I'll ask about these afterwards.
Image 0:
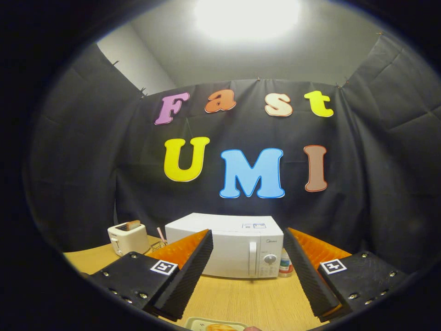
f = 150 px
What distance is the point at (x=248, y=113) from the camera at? 866 mm
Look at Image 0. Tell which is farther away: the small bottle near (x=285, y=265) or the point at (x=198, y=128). the point at (x=198, y=128)
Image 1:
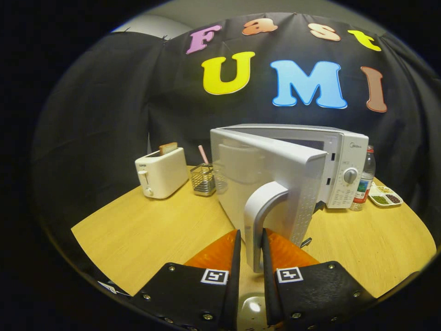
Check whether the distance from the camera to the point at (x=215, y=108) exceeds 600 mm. yes
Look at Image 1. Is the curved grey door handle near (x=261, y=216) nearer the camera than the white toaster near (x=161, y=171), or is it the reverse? the curved grey door handle
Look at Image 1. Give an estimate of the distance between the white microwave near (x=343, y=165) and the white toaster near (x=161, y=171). 532 mm
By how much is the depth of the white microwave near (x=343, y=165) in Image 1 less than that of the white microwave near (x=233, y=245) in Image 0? 132 mm
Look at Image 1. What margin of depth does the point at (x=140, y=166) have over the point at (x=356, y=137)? 245 mm
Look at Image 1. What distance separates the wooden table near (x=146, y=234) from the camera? 336 mm
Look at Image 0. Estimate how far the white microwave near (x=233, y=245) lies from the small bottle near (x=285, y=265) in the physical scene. 205 mm
